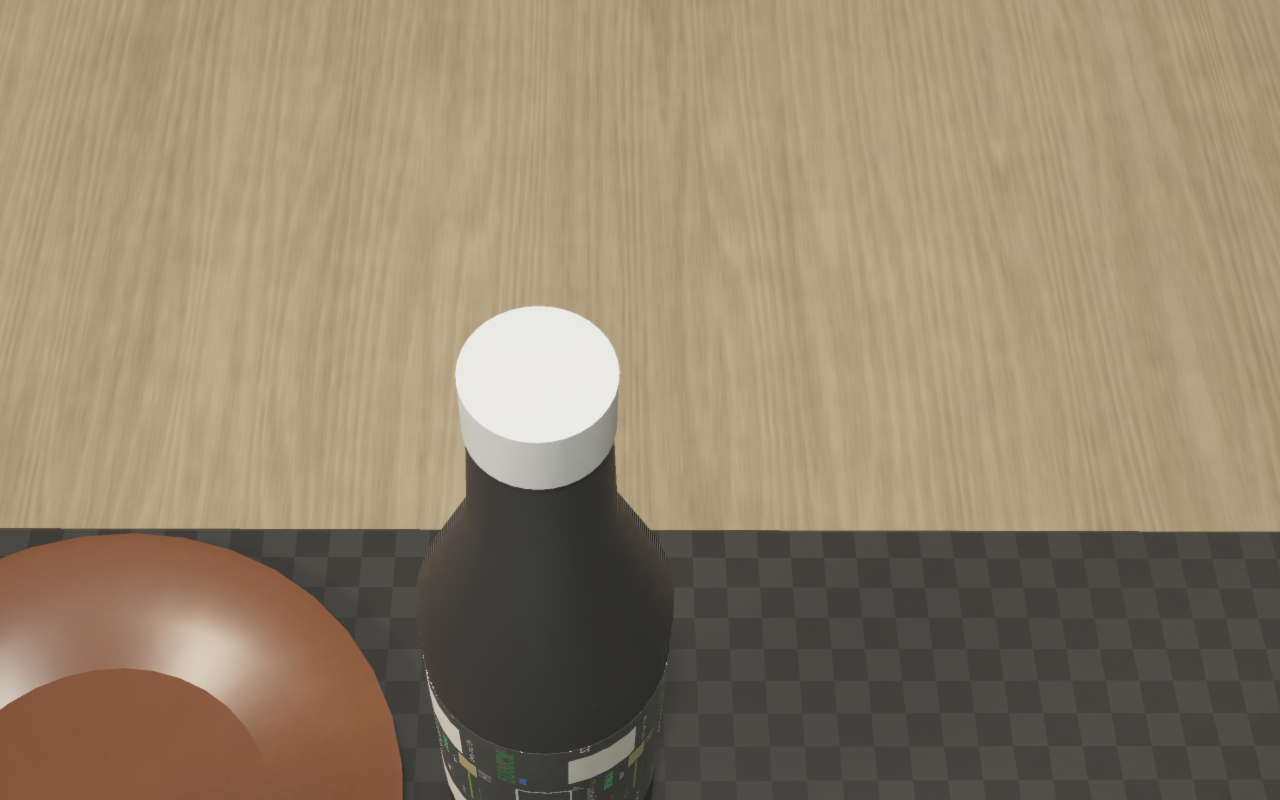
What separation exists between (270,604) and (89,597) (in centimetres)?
5.7

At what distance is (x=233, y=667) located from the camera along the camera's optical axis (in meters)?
0.504

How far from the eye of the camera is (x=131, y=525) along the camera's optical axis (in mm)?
1529

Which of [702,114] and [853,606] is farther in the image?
[702,114]

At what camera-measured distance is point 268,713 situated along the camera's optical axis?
1.631 ft

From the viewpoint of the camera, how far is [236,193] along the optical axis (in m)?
1.746

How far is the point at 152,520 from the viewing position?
153.3cm

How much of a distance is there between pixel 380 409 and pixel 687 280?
34.7 centimetres

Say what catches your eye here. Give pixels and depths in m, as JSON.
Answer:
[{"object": "bottle", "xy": [544, 579], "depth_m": 0.336}]

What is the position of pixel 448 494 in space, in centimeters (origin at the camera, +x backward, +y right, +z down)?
(-155.8, -18.3, 9.0)

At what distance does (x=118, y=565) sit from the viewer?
20.18 inches

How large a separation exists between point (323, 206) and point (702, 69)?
46.0 cm

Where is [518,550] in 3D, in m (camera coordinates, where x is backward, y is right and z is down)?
(-0.327, -0.024, 0.030)

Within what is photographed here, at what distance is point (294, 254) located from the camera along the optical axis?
170.5 cm

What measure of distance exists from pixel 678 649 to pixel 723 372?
1.130 meters

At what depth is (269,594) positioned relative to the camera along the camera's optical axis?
1.666 feet

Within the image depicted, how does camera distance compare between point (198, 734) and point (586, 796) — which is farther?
point (198, 734)

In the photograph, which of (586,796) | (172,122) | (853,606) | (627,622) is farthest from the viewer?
(172,122)
